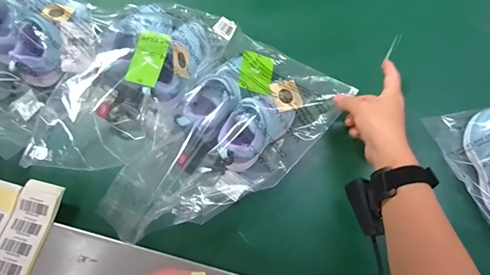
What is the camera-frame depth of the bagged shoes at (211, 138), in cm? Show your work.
Edge pixels: (300, 62), (122, 240)
Real size parallel to the image plane ≈ 35.1 cm
Size in pixels = √((300 − 122)² + (240 − 62)²) = 252 px
Focal length ≈ 330 px
Depth = focal length × real size ÷ size in pixels = 330 × 35.1 ÷ 252 = 46.0 cm
